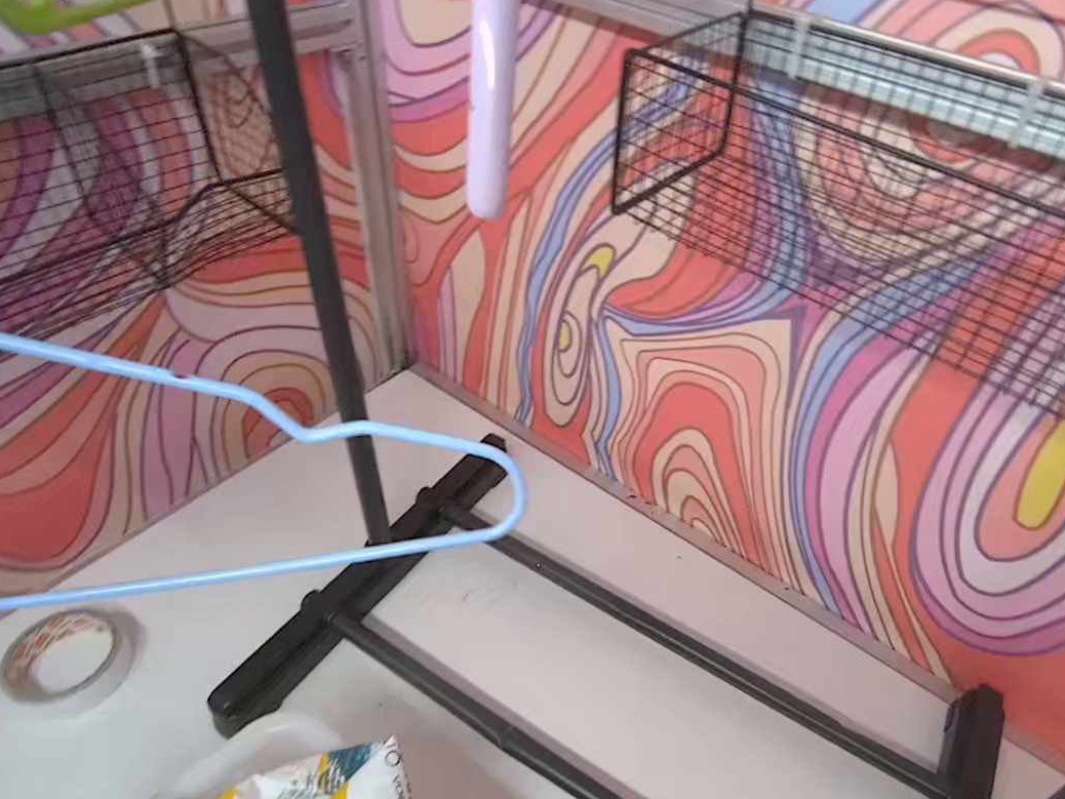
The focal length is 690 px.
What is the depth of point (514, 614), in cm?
67.6
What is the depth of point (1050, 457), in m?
0.534
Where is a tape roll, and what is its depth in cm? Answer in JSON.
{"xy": [70, 660], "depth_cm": 60.3}
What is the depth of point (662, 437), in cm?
76.2
